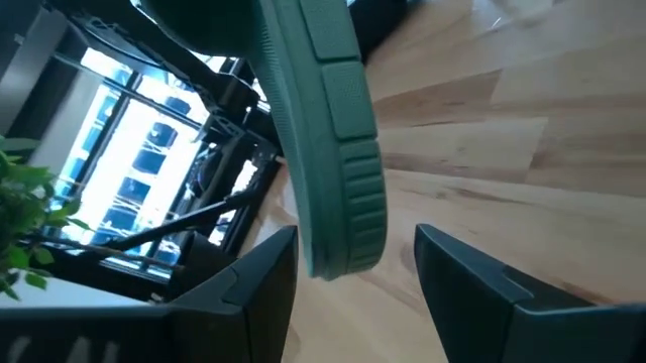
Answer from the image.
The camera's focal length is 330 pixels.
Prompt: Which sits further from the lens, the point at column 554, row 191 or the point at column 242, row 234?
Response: point at column 242, row 234

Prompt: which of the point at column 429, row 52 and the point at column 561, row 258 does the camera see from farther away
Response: point at column 429, row 52

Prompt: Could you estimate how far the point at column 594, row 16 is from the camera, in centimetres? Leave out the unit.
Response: 19.6

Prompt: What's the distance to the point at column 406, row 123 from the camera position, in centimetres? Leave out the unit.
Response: 32.2

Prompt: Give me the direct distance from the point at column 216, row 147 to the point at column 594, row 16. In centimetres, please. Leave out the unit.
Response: 90.2

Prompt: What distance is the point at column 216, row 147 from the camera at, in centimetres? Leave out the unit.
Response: 95.5

